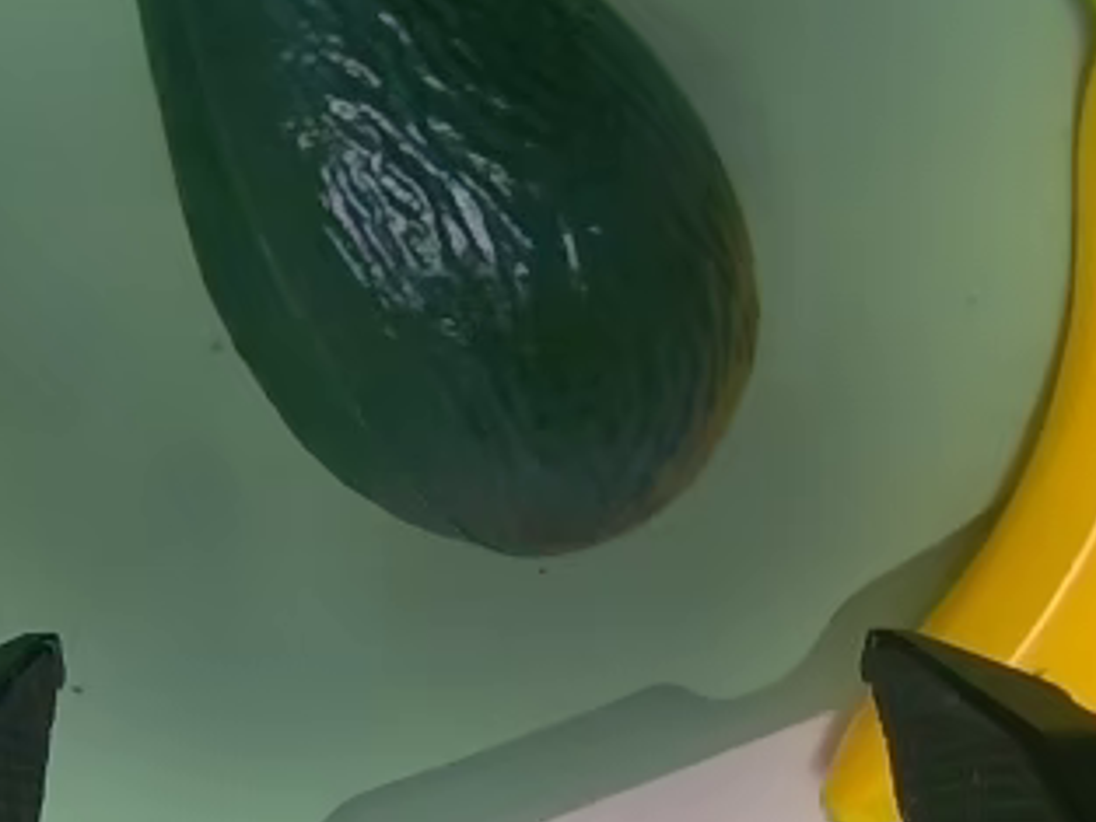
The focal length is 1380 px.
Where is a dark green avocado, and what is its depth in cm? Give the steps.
Location: (446, 162)
Edges: (211, 296), (601, 5)
Apparent size = sqrt((601 - 211)**2 + (296 - 5)**2) = 487 px
True size ~ 5.4 cm
Depth = focal length * true size / apparent size = 1380 * 5.4 / 487 = 15.3 cm
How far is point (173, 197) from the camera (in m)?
0.178
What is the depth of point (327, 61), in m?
0.143
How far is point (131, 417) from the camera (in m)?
0.190
